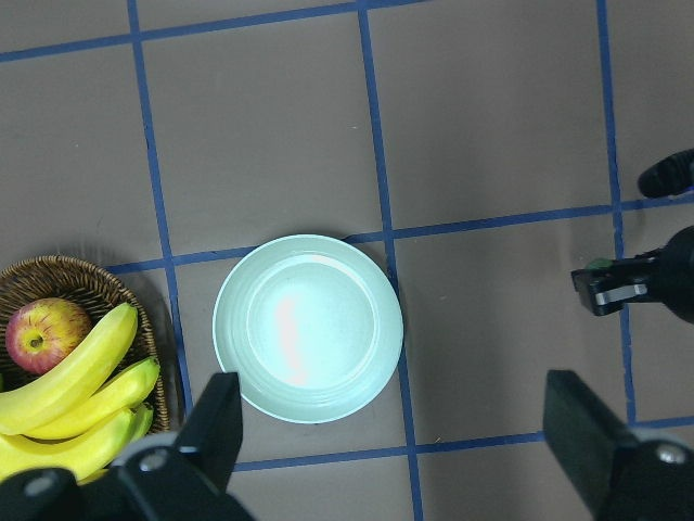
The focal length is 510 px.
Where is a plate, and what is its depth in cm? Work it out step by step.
Position in the image: (307, 317)
Opposite edges: (240, 261), (374, 396)
Size in the image = sqrt((374 - 240)**2 + (396 - 261)**2) = 190 px
True size ~ 19.5 cm
Depth = focal length * true size / size in the image = 510 * 19.5 / 190 = 52.3 cm
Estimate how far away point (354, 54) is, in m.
0.519
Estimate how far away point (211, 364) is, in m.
0.550
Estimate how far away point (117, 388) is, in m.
0.487
